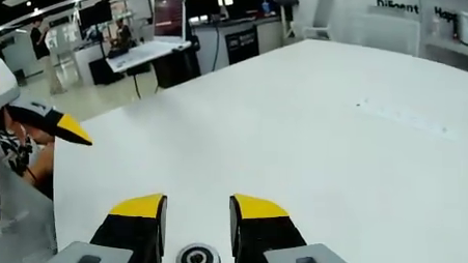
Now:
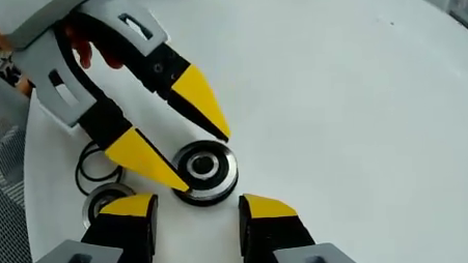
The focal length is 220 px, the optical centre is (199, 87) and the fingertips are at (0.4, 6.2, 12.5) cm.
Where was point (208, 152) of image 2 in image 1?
[199, 251]
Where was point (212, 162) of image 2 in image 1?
[202, 256]
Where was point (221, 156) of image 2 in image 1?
[208, 253]
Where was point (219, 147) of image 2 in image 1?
[207, 247]
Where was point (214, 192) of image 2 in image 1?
out of view
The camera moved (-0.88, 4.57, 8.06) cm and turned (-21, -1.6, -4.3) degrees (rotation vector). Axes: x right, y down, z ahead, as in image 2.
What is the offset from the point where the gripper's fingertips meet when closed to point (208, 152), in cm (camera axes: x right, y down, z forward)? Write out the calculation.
Match in image 1: (199, 251)
Lens distortion: too large to triangulate
Depth ≈ 13.7 cm
Right of the camera ≈ 0.6 cm
Down from the camera ≈ 4.2 cm
From the fingertips = (right, down, depth) - fingertips = (0.6, 4.2, 13.7) - (0.4, 6.2, 12.5) = (0.2, -2.0, 1.2) cm
If I closed now, would that point be between the fingertips? no
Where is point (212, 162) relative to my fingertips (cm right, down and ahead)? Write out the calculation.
Match in image 1: (202, 256)
Lens distortion: too large to triangulate
Depth ≈ 13.1 cm
Right of the camera = (x - centre x) · depth / focal length = (212 - 199) · 13.1 / 220 = 0.8 cm
Down from the camera = (y - centre y) · depth / focal length = (162 - 87) · 13.1 / 220 = 4.5 cm
From the fingertips = (right, down, depth) - fingertips = (0.8, 4.5, 13.1) - (0.4, 6.2, 12.5) = (0.4, -1.7, 0.6) cm
If I closed now, would that point be between the fingertips? maybe
